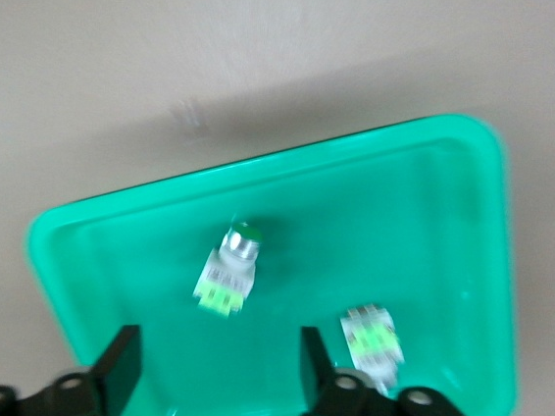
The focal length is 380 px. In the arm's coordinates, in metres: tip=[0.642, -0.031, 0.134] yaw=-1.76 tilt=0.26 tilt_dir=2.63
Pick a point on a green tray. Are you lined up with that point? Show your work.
Green tray: pixel (388, 215)
Going straight down, the gripper lands at: (243, 228)
Error right in the image ≈ 0.108 m
Error up in the image ≈ 0.005 m
Image right, in the arm's axes = (cos(yaw), sin(yaw)) = (cos(-1.76), sin(-1.76)) = (-0.188, -0.982)
Image up, in the arm's axes = (-sin(yaw), cos(yaw)) = (0.982, -0.188)
Move = error right × image right + error up × image up = 0.108 × (-0.188, -0.982) + 0.005 × (0.982, -0.188) = (-0.015, -0.107) m
New position = tip + move = (0.642, -0.031) + (-0.015, -0.107) = (0.627, -0.138) m
Length of the move = √((-0.015)² + (-0.107)²) = 0.108 m
Lined up (within 0.02 m)? 0.108 ≥ 0.02, so no
